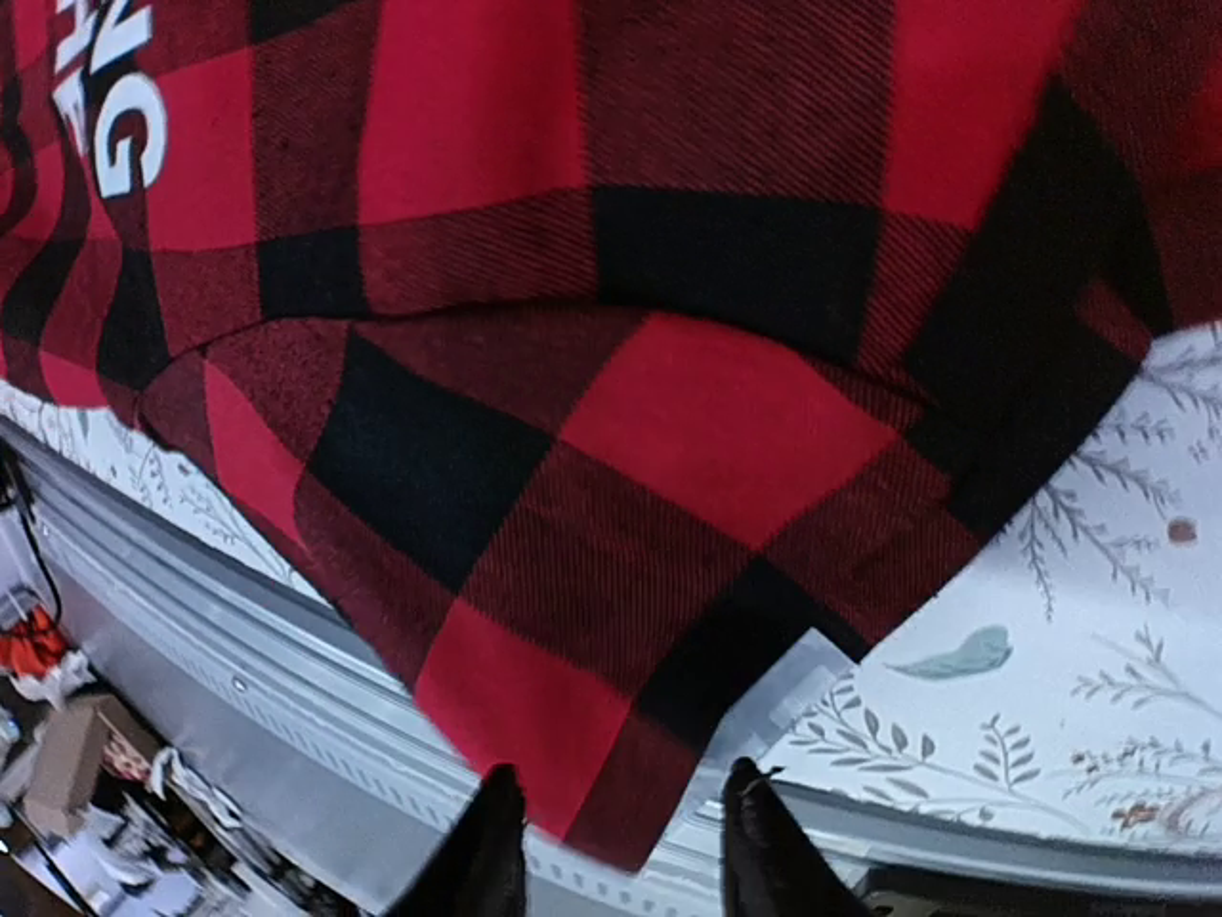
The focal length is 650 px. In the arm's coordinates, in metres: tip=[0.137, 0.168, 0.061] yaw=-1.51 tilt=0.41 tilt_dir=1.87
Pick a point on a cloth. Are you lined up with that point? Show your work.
Cloth: pixel (625, 342)
Spot straight below the gripper: (677, 673)
Error right in the picture ≈ -0.011 m
Error up in the picture ≈ 0.060 m
Picture right, in the arm's axes = (cos(yaw), sin(yaw)) = (cos(-1.51), sin(-1.51)) = (0.061, -0.998)
Picture up, in the arm's axes = (-sin(yaw), cos(yaw)) = (0.998, 0.061)
Move = error right × picture right + error up × picture up = -0.011 × (0.061, -0.998) + 0.060 × (0.998, 0.061) = (0.059, 0.015) m
New position = tip + move = (0.137, 0.168) + (0.059, 0.015) = (0.196, 0.183) m
Length of the move = √(0.059² + 0.015²) = 0.061 m
Lined up (within 0.02 m)? 0.061 ≥ 0.02, so no
